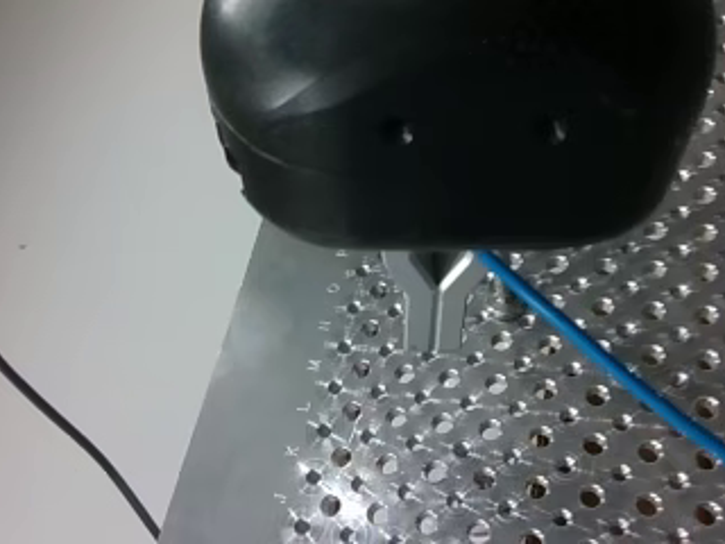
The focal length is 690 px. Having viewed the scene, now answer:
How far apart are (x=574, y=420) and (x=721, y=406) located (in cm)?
5.4

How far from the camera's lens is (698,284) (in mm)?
286

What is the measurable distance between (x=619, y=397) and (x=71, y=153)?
1.132 ft

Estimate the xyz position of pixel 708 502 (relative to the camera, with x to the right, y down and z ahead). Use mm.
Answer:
(125, 83, 245)

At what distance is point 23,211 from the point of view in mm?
414

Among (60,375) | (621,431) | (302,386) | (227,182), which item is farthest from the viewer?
(227,182)

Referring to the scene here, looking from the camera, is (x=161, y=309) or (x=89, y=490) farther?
(x=161, y=309)

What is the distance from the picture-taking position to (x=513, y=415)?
279 mm

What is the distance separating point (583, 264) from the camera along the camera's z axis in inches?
11.98

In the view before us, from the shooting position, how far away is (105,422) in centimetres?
32.7

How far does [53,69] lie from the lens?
1.565 ft

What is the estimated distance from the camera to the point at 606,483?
10.09 inches

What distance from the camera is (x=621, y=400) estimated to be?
10.64 inches

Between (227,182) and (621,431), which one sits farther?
(227,182)

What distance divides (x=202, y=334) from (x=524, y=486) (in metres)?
0.168

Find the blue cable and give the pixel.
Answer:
[637,391]

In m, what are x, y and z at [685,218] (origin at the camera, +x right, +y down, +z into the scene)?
(0.142, -0.023, 0.303)

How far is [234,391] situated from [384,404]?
0.234 ft
